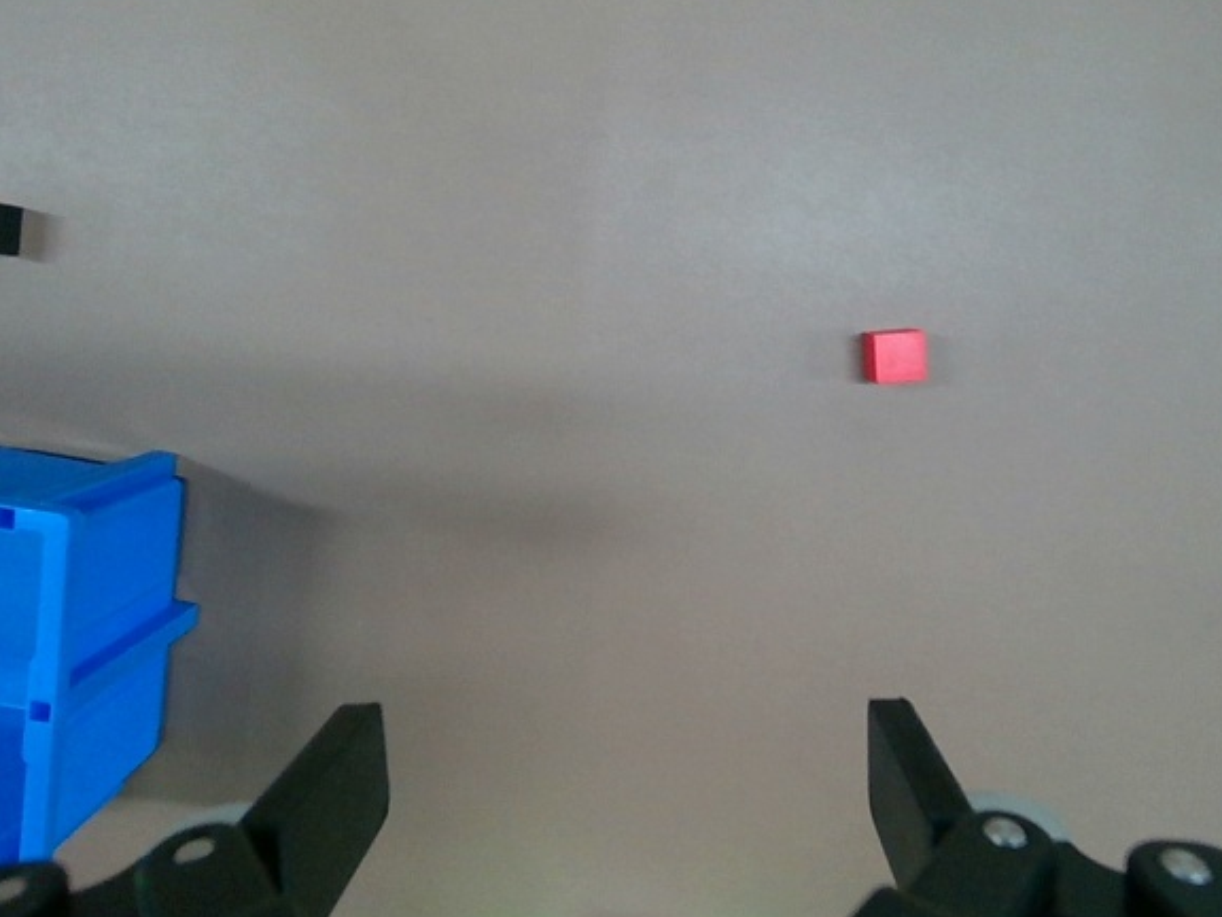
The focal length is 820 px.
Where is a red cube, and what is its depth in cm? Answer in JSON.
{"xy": [896, 351], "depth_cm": 57.2}
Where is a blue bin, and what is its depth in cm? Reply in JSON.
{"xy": [90, 531], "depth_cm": 49.7}
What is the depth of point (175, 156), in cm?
58.3
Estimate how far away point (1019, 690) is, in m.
0.640
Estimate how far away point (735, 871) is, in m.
0.665
